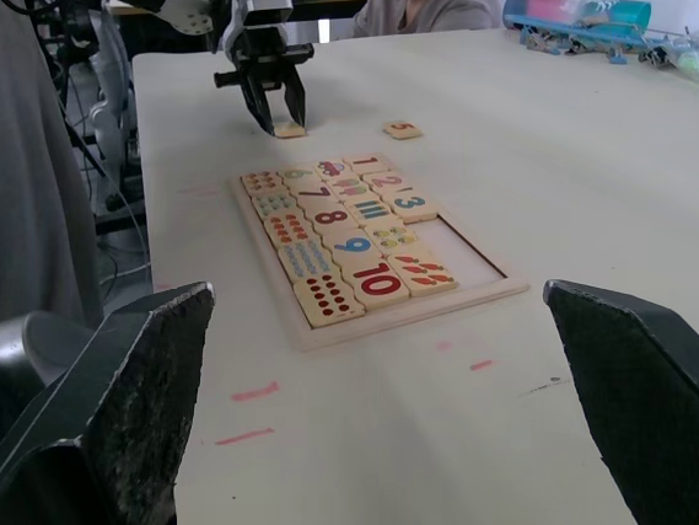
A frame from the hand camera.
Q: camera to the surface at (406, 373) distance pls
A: 212 millimetres
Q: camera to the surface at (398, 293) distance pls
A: 251 millimetres
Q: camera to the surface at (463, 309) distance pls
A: 246 millimetres
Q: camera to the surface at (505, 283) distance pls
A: 263 millimetres
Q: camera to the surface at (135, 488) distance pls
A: 63 millimetres
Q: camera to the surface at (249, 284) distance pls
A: 265 millimetres
